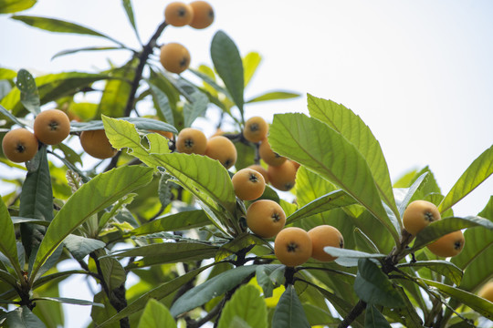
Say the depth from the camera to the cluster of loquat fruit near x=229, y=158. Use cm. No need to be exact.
about 84 cm
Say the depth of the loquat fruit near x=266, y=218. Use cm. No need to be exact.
about 70 cm
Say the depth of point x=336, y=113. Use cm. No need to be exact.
about 68 cm
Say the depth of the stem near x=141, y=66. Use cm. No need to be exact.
about 103 cm
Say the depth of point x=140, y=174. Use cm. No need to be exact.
about 69 cm
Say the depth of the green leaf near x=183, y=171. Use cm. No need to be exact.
about 67 cm
